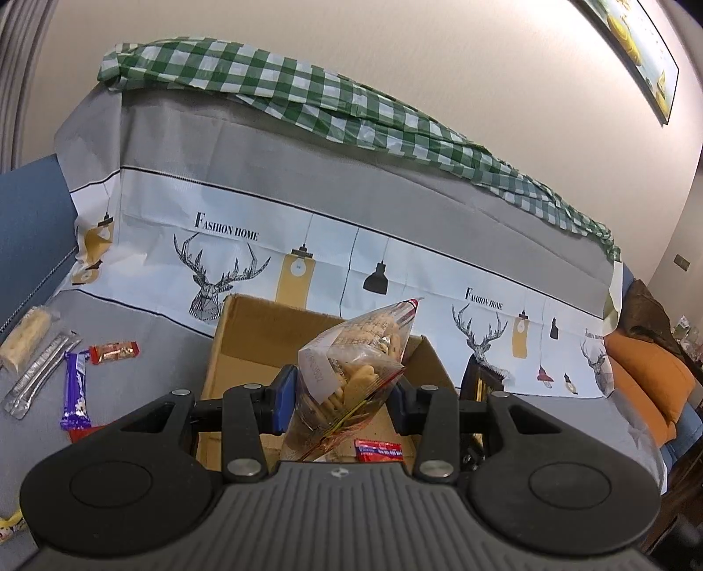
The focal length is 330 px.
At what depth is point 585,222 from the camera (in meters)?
0.835

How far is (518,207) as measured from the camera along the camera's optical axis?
2.438 ft

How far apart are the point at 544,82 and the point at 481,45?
250mm

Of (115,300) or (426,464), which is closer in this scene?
(426,464)

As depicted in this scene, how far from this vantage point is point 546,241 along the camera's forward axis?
80.4 cm

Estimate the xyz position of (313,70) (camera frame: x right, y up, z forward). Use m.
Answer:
(-0.060, 0.460, 0.556)

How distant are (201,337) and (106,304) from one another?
16.7cm

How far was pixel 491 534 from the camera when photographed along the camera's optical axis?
0.132 feet

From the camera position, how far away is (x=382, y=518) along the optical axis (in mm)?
47

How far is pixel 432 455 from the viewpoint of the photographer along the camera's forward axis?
6.5 cm

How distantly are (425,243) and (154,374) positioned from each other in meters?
0.584

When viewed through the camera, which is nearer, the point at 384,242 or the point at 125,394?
the point at 125,394

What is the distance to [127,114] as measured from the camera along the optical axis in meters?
0.447

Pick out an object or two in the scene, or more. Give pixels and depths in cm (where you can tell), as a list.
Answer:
- green checked cloth (351,110): 56.5 cm
- open cardboard box (246,333): 40.7 cm
- pale wafer (24,336)
- red packet (378,450): 37.3 cm
- purple bar (75,395): 26.4 cm
- clear stick pack (39,377)

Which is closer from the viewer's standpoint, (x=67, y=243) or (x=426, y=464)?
(x=426, y=464)

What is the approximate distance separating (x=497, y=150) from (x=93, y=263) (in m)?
0.996

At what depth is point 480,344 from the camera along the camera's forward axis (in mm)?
752

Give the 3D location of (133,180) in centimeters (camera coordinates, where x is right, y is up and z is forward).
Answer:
(-38.5, 21.0, 48.7)
